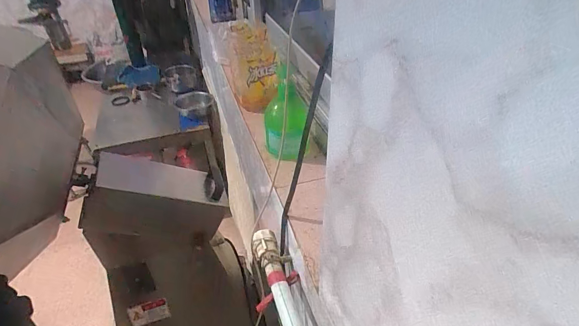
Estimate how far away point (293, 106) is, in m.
0.56
